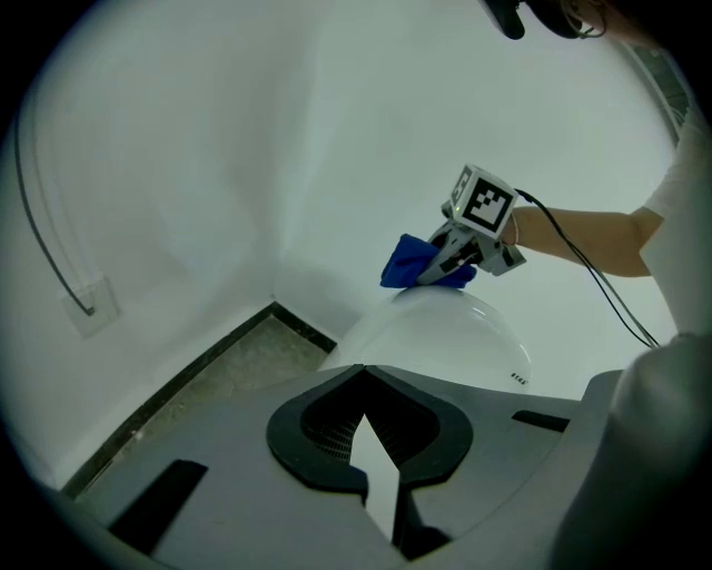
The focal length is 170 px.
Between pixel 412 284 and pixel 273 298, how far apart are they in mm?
693

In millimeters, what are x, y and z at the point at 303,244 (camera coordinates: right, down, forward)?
(-218, -156, 614)

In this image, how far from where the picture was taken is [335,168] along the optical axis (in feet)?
1.595

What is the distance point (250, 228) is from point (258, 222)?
1.29 inches

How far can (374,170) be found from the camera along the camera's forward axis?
1.526 feet

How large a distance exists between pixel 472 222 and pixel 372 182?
1.322ft

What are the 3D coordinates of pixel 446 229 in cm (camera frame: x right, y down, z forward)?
(14.7, -9.4, 26.0)

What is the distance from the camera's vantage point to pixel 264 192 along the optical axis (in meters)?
0.390

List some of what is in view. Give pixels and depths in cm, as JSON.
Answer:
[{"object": "blue cloth", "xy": [412, 264], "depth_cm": 26.5}]

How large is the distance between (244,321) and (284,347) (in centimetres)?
21.4

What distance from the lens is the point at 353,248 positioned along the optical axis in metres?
0.577

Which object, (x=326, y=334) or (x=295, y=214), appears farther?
(x=326, y=334)

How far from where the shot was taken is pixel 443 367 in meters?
0.257

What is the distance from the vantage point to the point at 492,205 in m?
0.159

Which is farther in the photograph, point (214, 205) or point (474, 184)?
point (214, 205)

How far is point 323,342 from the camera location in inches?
30.81

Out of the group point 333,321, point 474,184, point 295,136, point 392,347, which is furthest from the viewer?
point 333,321

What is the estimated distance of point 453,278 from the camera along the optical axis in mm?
269
